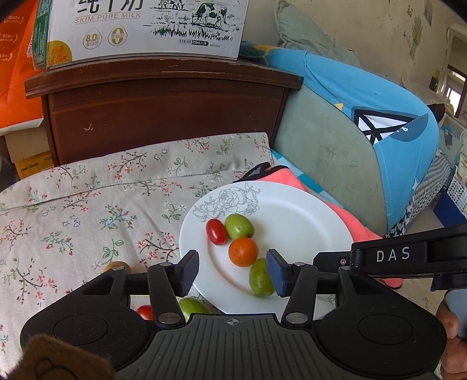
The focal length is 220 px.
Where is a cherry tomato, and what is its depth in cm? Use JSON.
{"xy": [216, 231], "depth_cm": 22.9}
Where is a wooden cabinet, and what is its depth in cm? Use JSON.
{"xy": [163, 111], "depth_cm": 30.9}
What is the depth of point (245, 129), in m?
0.419
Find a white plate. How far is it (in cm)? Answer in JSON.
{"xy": [306, 216], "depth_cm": 27.9}
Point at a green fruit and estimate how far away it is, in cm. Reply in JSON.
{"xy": [193, 307], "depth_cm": 15.6}
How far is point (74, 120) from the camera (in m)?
0.239
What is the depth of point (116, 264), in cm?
17.2
